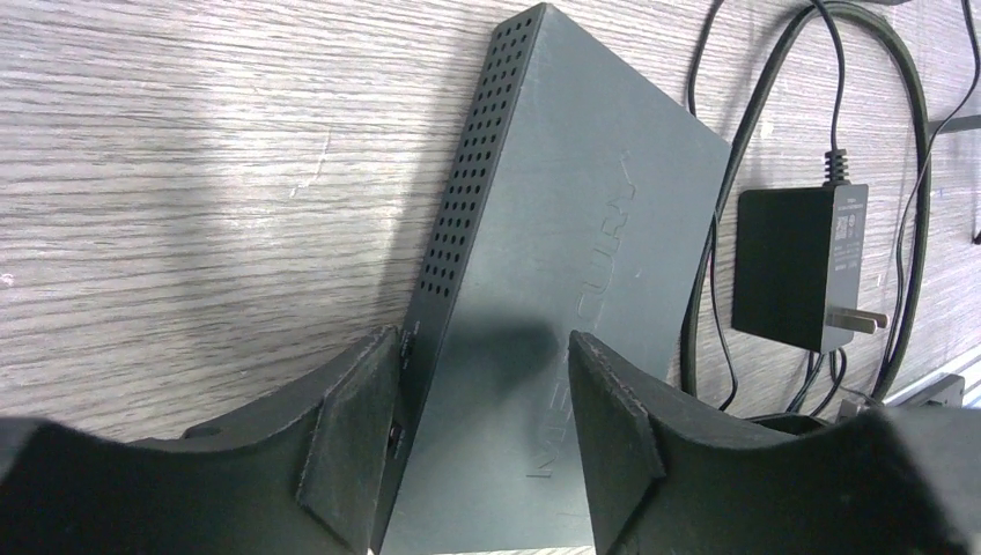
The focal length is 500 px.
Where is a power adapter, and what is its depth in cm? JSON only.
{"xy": [798, 224], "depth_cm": 21.8}
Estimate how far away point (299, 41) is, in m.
0.126
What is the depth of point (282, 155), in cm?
12.8
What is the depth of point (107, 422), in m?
0.115
